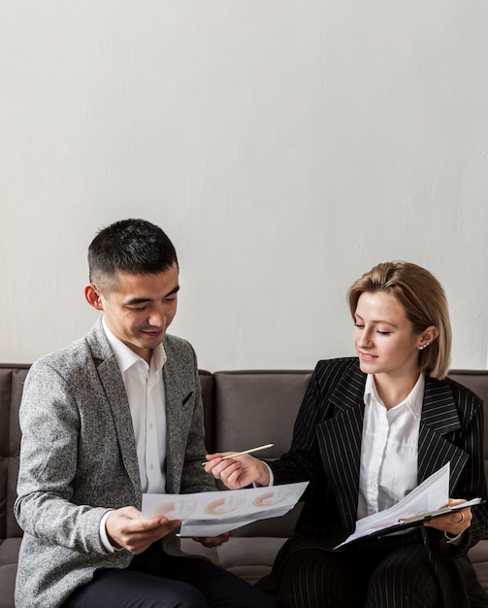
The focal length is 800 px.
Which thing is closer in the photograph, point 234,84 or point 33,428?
point 33,428

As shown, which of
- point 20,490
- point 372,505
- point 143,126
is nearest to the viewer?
point 20,490

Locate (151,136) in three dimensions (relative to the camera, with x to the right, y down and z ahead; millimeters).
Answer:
(-281, -510, 2432)

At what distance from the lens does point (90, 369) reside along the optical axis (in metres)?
1.68

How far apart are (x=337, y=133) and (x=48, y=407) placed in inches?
52.2

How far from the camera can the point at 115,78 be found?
7.89ft

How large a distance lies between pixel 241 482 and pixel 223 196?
0.97 m

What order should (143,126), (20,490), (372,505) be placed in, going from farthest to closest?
(143,126) → (372,505) → (20,490)

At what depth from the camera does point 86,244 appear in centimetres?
245

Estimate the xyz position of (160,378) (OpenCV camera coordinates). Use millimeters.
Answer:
(-191, 170, 1824)

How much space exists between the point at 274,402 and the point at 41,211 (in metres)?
0.91

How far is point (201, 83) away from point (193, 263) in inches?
21.6

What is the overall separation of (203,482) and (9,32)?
1.46 m

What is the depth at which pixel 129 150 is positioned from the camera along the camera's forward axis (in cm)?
243

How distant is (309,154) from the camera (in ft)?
8.12

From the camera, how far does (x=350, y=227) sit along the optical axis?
2.51m

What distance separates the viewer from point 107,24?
2385 mm

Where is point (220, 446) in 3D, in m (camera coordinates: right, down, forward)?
(-0.07, 0.41, 2.28)

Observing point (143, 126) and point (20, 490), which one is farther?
point (143, 126)

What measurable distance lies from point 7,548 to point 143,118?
1.29 meters

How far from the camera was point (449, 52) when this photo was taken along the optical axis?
8.07 ft

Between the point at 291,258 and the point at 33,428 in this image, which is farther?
the point at 291,258

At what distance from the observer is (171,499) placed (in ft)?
4.74
